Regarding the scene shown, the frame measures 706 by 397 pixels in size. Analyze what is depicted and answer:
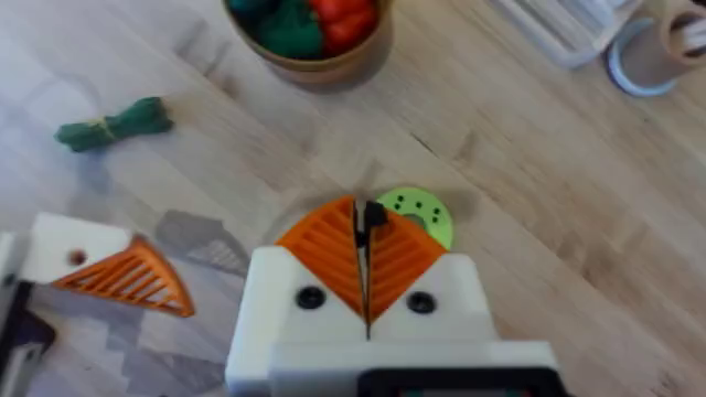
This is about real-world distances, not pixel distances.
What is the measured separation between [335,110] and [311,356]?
329mm

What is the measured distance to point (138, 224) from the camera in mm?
398

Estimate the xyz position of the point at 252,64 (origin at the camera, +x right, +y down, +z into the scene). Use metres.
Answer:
(-0.107, -0.129, 0.407)

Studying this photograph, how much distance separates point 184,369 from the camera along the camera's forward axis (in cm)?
40.0

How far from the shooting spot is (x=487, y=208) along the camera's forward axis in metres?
0.426

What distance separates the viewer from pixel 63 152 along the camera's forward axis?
0.393 meters

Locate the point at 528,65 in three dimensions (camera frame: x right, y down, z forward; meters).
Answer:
(0.182, -0.136, 0.430)

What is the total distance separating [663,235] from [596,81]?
18.5 cm

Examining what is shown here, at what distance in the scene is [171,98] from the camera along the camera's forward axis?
1.314 feet

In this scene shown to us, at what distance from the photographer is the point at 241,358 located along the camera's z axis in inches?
4.54

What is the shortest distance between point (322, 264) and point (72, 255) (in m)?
0.169

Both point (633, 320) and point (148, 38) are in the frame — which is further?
point (633, 320)

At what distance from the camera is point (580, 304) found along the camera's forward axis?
0.433 meters

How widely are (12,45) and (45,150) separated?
0.105 m

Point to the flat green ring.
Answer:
[419,210]

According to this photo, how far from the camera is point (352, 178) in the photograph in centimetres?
41.5

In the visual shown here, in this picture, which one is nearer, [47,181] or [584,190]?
[47,181]
